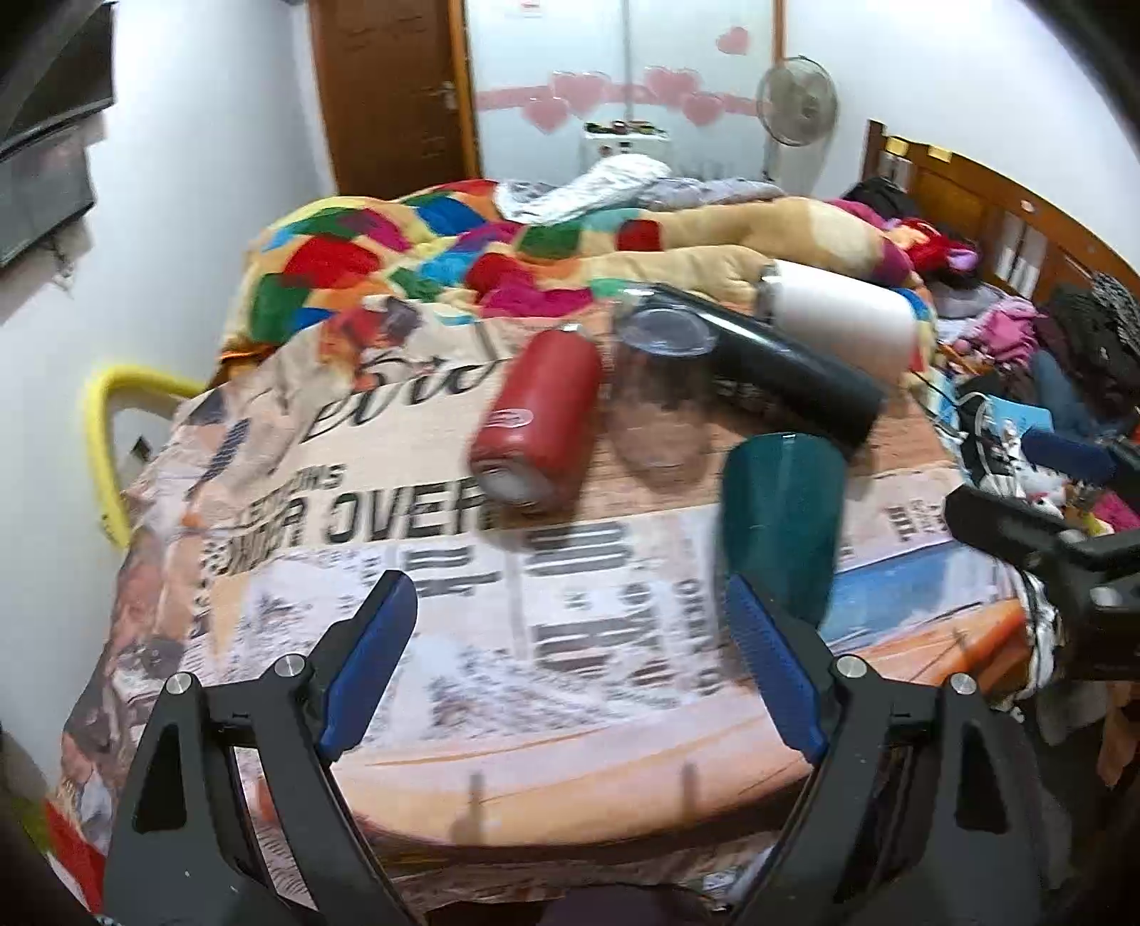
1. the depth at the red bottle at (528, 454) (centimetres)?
Approximately 21.5 centimetres
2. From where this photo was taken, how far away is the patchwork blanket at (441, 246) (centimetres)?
Approximately 77.3 centimetres
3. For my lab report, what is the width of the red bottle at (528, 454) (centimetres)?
Approximately 5.8 centimetres
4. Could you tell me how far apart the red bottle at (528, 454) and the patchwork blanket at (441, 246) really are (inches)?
Approximately 29.1 inches
